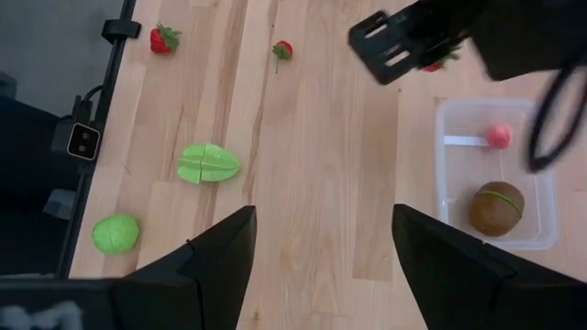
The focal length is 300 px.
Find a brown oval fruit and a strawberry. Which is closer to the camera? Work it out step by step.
Brown oval fruit: at (496, 211), depth ~ 32.6 cm
Strawberry: at (163, 36), depth ~ 42.3 cm
Depths: 32.6 < 42.3
Closer: brown oval fruit
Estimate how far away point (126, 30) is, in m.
0.454
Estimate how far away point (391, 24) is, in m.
0.229
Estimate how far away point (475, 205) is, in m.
0.343
